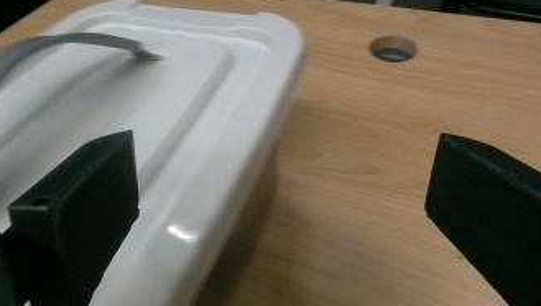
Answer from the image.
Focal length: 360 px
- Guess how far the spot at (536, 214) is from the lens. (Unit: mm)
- 68 millimeters.
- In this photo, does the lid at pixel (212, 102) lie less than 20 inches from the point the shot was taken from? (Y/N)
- Y.
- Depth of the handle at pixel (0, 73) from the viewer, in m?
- 0.129 meters.
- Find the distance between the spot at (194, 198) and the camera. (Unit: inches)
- 5.2 inches.
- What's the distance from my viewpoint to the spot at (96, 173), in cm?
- 7.0 centimeters.
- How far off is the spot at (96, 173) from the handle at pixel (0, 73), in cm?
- 9.6 centimeters.
